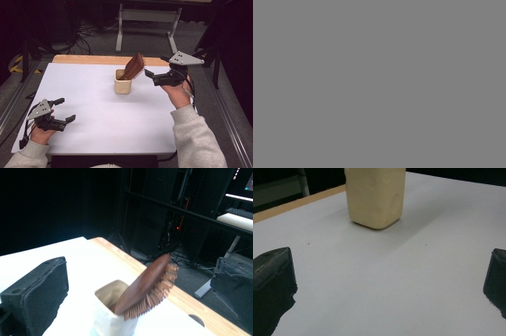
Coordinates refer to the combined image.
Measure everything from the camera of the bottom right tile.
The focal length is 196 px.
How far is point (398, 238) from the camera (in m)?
0.320
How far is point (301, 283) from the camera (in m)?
0.237
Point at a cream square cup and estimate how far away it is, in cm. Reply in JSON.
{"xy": [376, 191], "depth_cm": 29.5}
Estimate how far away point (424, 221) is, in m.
0.368
